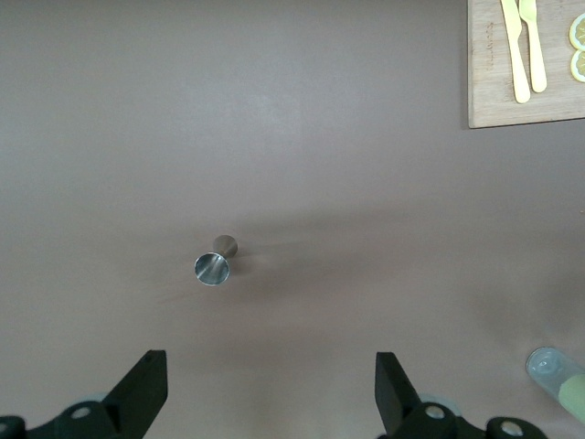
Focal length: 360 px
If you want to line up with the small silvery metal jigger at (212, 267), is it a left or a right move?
left
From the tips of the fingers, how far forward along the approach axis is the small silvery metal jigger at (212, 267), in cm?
33.2
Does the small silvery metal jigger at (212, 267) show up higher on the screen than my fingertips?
yes
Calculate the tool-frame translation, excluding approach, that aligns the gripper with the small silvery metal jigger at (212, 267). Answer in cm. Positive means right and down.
-10.7, 2.9
